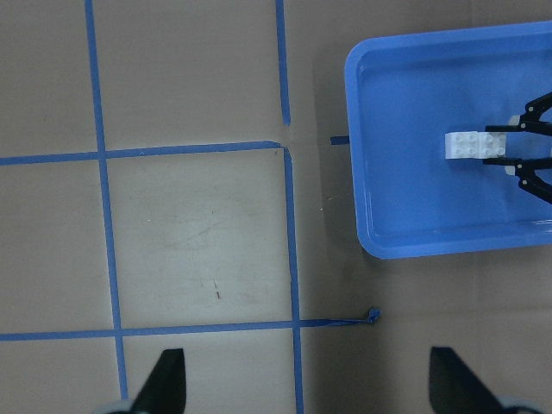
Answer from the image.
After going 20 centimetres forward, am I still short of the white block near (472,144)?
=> yes
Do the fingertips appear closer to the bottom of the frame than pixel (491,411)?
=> no
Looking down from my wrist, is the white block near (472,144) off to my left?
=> no
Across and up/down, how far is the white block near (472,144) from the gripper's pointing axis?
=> 22.6 centimetres right, 10.1 centimetres up
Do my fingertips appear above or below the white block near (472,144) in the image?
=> below
